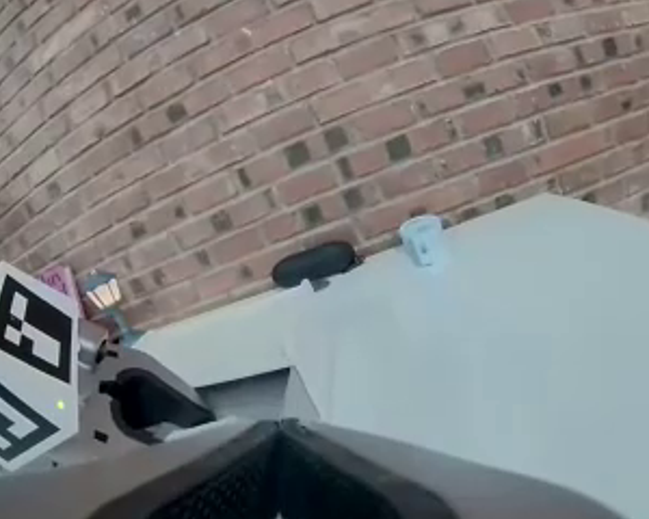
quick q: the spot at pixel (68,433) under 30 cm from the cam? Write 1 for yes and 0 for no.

1

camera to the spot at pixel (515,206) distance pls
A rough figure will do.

58 cm

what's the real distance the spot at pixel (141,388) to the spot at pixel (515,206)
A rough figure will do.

64 cm

